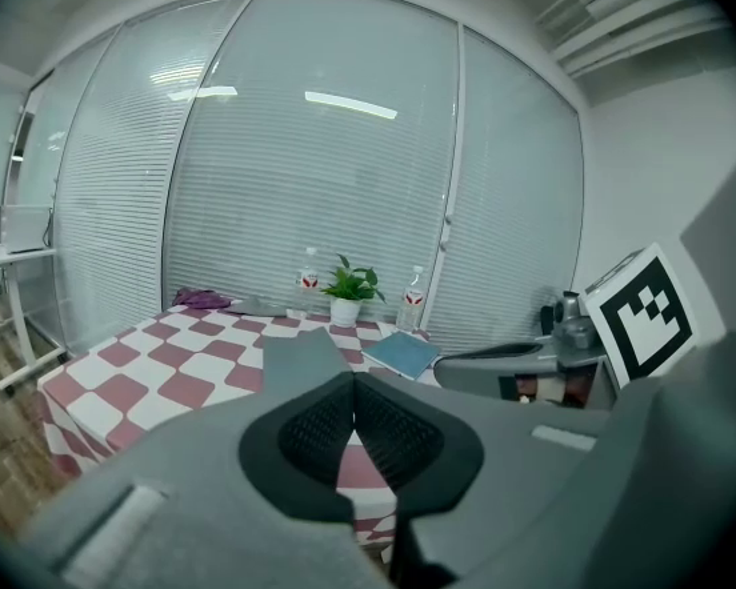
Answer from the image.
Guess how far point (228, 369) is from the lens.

31.7 cm from the camera.

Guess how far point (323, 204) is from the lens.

65.0 cm from the camera.

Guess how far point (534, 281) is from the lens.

94.5 cm from the camera.

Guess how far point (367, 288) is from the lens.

65.4 cm from the camera.

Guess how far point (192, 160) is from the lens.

49.6 cm from the camera.

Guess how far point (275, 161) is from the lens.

57.5 cm from the camera.

